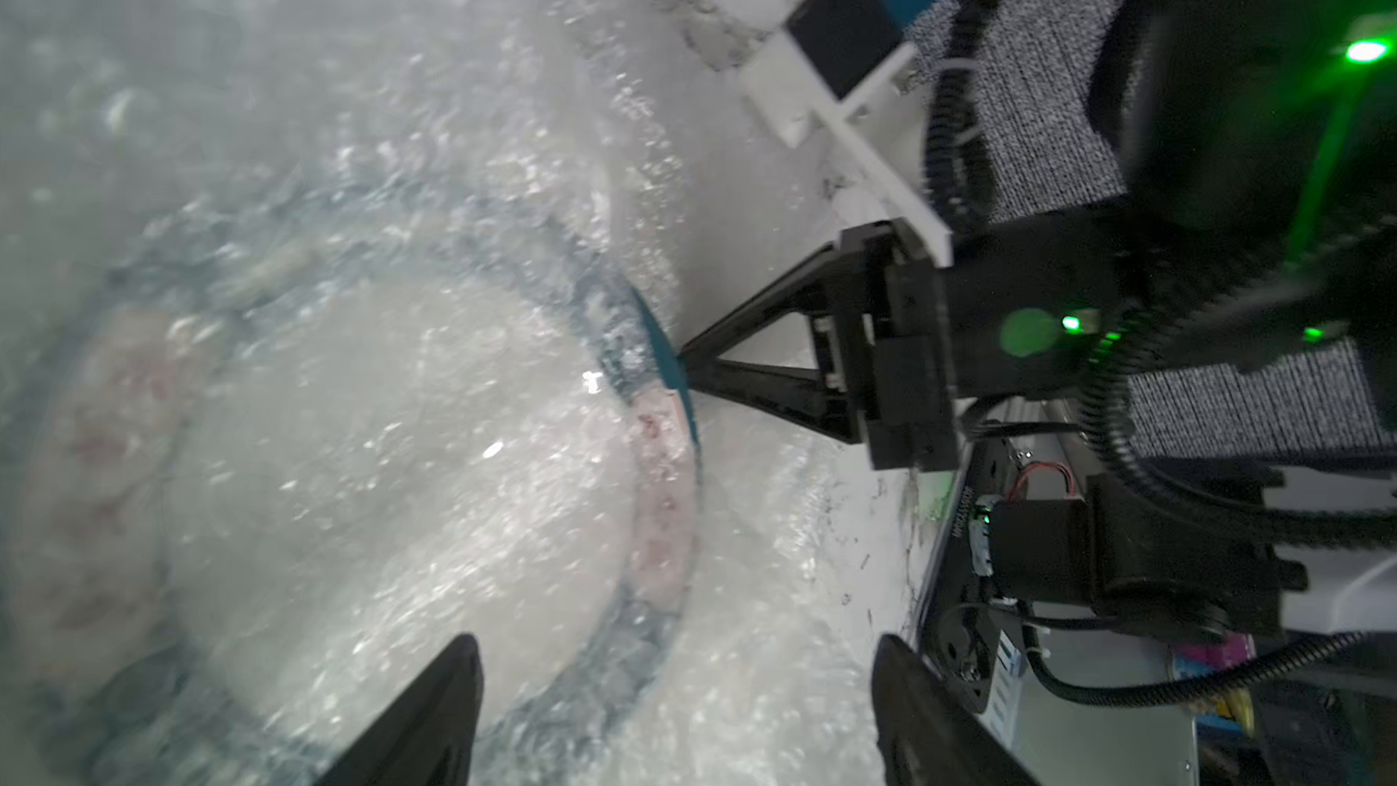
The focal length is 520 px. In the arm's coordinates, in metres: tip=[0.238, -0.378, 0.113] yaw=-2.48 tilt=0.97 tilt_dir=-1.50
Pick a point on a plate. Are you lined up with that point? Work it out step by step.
Plate: pixel (664, 468)
Going straight down, the gripper lands at: (480, 601)
Error right in the picture ~ 0.068 m
Error up in the picture ~ 0.041 m
Picture right, in the arm's axes = (cos(yaw), sin(yaw)) = (cos(-2.48), sin(-2.48)) = (-0.789, -0.614)
Picture up, in the arm's axes = (-sin(yaw), cos(yaw)) = (0.614, -0.789)
Move = error right * picture right + error up * picture up = 0.068 * (-0.789, -0.614) + 0.041 * (0.614, -0.789) = (-0.028, -0.074) m
New position = tip + move = (0.238, -0.378) + (-0.028, -0.074) = (0.210, -0.452) m
Distance to move = sqrt((-0.028)**2 + (-0.074)**2) = 0.079 m
Lined up (within 0.02 m)? 0.079 >= 0.02, so no
